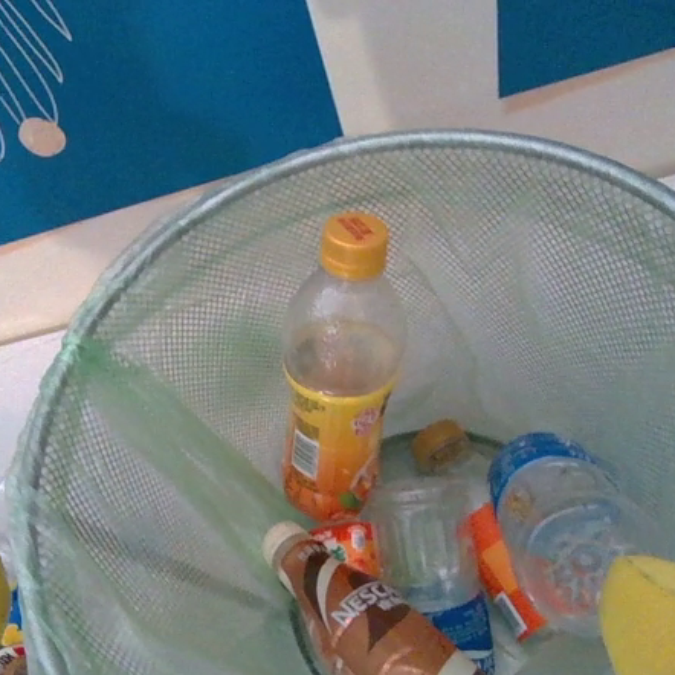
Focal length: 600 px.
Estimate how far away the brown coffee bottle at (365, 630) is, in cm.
30.9
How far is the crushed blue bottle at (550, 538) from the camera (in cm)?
28.8
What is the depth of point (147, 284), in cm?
26.6
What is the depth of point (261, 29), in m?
0.411
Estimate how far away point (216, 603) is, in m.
0.313
